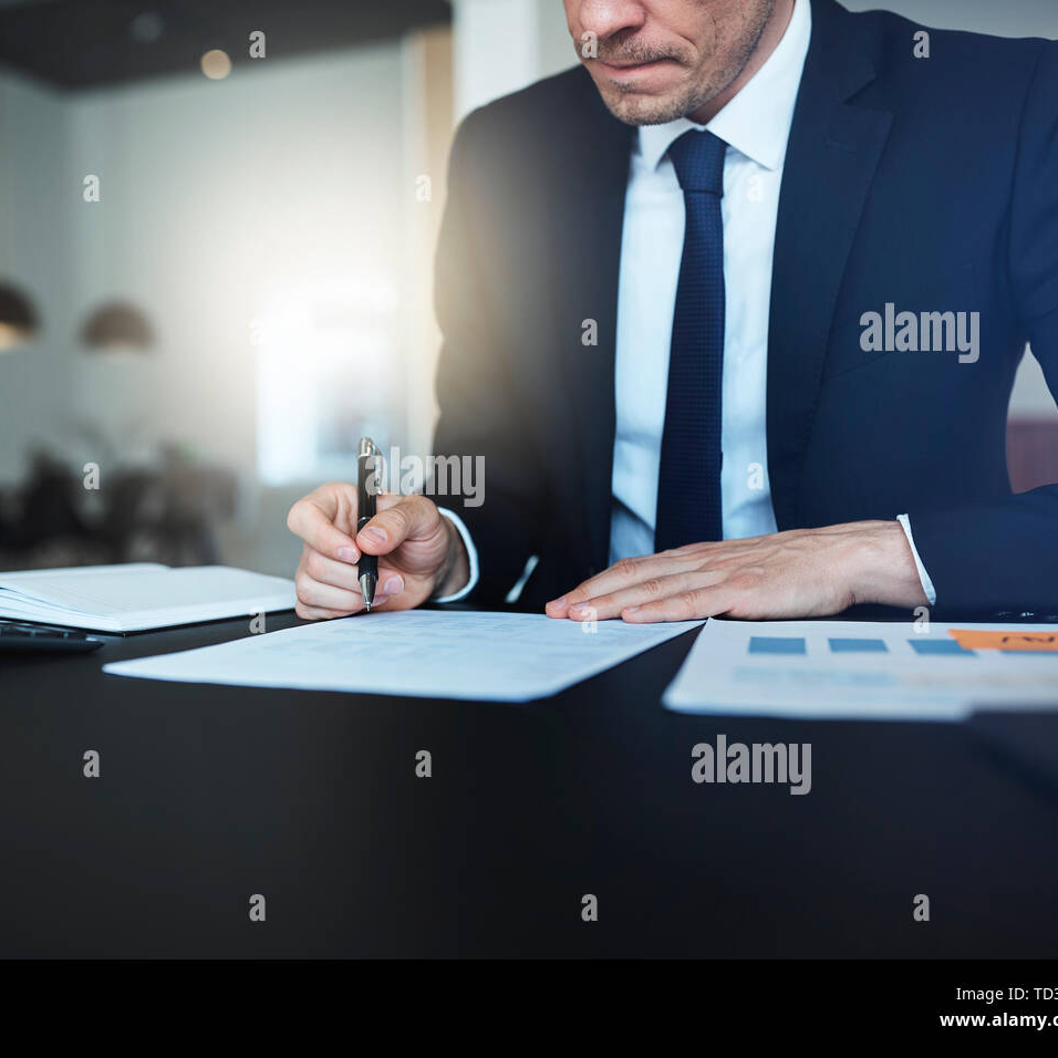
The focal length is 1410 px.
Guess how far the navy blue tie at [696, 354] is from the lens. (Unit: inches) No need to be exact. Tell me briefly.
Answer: From the viewpoint of this photo, the navy blue tie at [696, 354] is 43 inches away.
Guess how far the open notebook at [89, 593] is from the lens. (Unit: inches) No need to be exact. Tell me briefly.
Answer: From the viewpoint of this photo, the open notebook at [89, 593] is 36 inches away.
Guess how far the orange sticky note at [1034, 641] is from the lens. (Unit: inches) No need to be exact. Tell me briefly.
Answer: From the viewpoint of this photo, the orange sticky note at [1034, 641] is 28 inches away.
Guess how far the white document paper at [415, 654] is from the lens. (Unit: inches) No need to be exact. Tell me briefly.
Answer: From the viewpoint of this photo, the white document paper at [415, 654] is 30 inches away.
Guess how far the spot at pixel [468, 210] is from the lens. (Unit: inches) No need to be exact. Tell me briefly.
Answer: From the viewpoint of this photo, the spot at pixel [468, 210] is 52 inches away.
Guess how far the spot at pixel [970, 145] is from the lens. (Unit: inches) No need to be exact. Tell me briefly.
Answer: From the viewpoint of this photo, the spot at pixel [970, 145] is 42 inches away.
